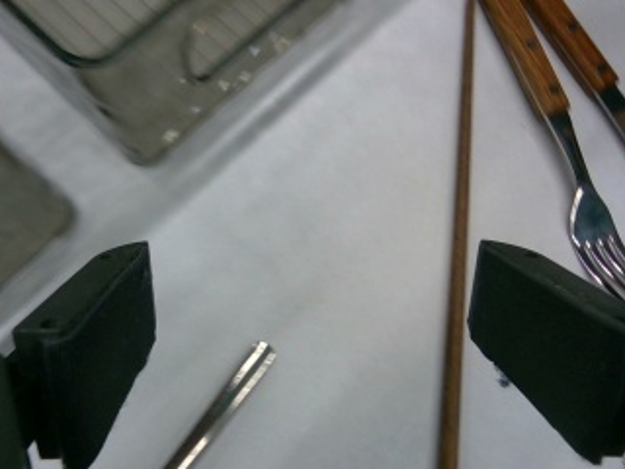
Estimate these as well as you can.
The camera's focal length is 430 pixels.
[request] Compute the depth of the surface at (377, 217) in camera coordinates.
[reply] The depth is 198 millimetres.
[request] Find the depth of the surface at (231, 298).
[reply] It's 179 millimetres away.
[request] Along the viewing direction, how far away is the surface at (86, 213)?
[reply] Looks like 177 millimetres.
[request] Which of these is closer to the viewer: the surface at (444, 163) or the surface at (229, 450)?
[reply] Closer: the surface at (229, 450)
[request] Now determine: the surface at (313, 167) or the surface at (610, 333), which is farther from the camera?
[reply] I think the surface at (313, 167).
[request] I'd like to know the distance between the surface at (86, 213) and the surface at (377, 217).
[reply] Straight line: 130 millimetres.
[request] Estimate, in the real 3D scene, the distance from the surface at (231, 298) to the surface at (444, 163).
[reply] 120 millimetres
